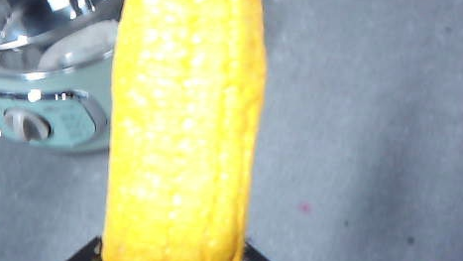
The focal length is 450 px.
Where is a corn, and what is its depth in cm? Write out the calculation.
Position in the image: (184, 154)
Edges: (110, 155), (252, 165)
Span in the image = sqrt((252 - 110)^2 + (165 - 155)^2) = 142 px
Actual span: about 3.3 cm
Depth = focal length * actual span / span in the image = 450 * 3.3 / 142 = 10.5 cm
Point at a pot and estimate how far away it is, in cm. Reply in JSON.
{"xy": [33, 75], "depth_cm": 34.9}
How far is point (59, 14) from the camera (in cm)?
50.0
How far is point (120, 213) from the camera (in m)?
0.101
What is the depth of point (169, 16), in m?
0.097
